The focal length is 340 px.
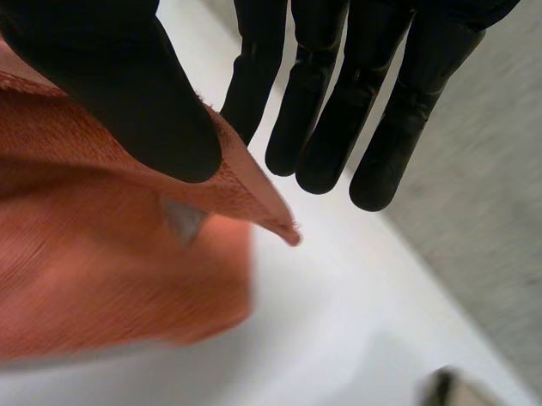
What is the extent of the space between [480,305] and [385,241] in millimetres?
178

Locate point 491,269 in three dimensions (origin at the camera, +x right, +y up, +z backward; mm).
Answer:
(328, -99, -502)

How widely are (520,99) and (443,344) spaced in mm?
354

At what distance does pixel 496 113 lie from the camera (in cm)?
49.0

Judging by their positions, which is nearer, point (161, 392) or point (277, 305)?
point (161, 392)

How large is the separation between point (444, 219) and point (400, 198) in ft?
0.25

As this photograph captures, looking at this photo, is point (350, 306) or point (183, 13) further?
point (183, 13)

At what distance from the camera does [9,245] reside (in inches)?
6.68

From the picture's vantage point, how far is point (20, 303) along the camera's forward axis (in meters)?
0.16

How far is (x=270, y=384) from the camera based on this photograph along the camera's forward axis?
0.21 m

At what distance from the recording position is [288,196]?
0.40 metres

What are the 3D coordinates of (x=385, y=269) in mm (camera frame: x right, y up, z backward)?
(146, -86, -434)

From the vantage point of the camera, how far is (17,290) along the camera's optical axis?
160 millimetres

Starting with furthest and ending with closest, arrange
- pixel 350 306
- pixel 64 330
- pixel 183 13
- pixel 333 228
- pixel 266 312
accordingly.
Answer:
pixel 183 13
pixel 333 228
pixel 350 306
pixel 266 312
pixel 64 330

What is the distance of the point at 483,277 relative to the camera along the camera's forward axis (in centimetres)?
50.9

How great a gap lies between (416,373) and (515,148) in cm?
35.7

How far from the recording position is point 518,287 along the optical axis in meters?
0.48
